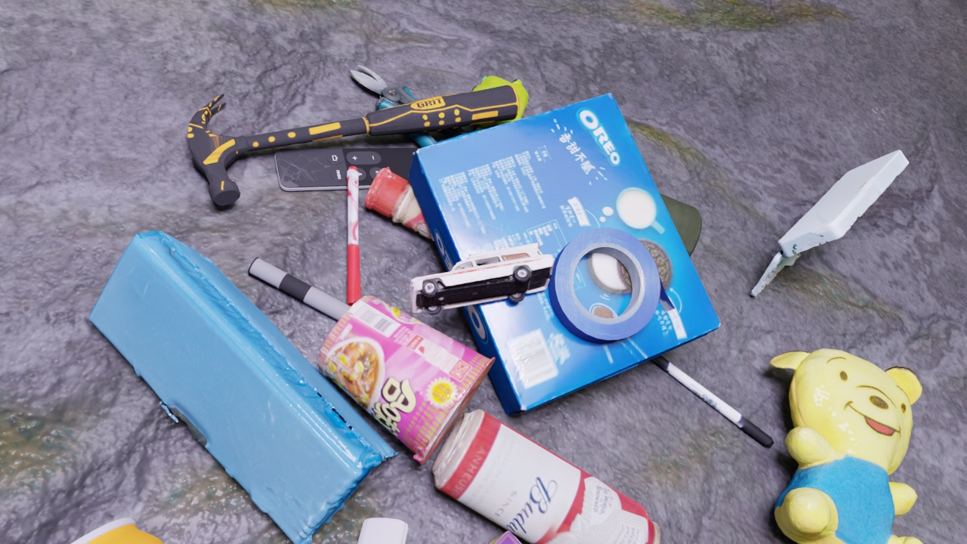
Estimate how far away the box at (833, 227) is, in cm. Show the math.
Edges: (752, 297), (898, 150)
Physical size parallel to the image plane ≈ 22.5 cm
Apparent size = √((898 - 752)² + (297 - 150)²) = 207 px
Focal length ≈ 690 px
Depth = focal length · physical size / apparent size = 690 · 22.5 / 207 = 75.0 cm
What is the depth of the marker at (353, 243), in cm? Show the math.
Edges: (354, 166), (354, 303)
Physical size parallel to the image plane ≈ 12.2 cm
Apparent size = 303 - 166 = 137 px
Depth = focal length · physical size / apparent size = 690 · 12.2 / 137 = 61.4 cm
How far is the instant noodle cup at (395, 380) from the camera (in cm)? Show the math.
Edges: (333, 326), (460, 415)
Physical size parallel to the image plane ≈ 11.8 cm
Apparent size = √((460 - 333)² + (415 - 326)²) = 155 px
Depth = focal length · physical size / apparent size = 690 · 11.8 / 155 = 52.5 cm
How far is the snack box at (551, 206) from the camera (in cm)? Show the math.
Edges: (508, 122), (614, 376)
Physical size parallel to the image plane ≈ 24.1 cm
Apparent size = √((614 - 508)² + (376 - 122)²) = 275 px
Depth = focal length · physical size / apparent size = 690 · 24.1 / 275 = 60.5 cm
